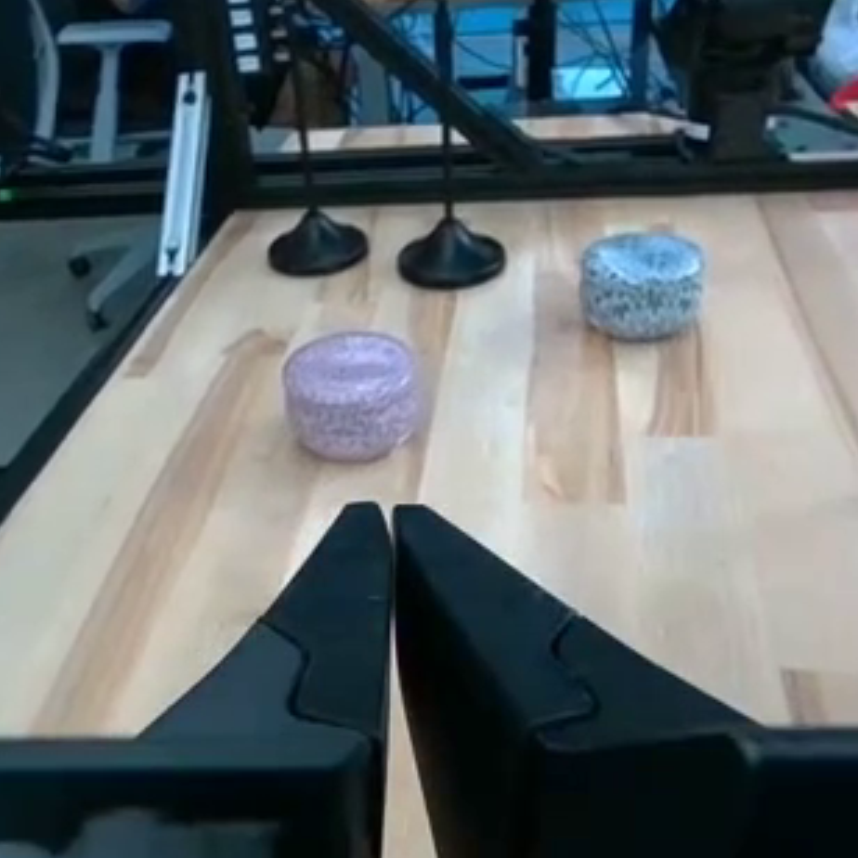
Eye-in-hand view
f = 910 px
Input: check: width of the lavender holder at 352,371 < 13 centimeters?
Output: yes
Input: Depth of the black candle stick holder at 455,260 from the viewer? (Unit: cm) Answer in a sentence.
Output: That's 55.8 centimeters.
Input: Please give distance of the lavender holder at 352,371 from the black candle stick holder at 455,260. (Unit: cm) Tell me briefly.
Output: 17.7 centimeters
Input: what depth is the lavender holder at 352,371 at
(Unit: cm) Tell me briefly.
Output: Somewhere near 41.1 centimeters.
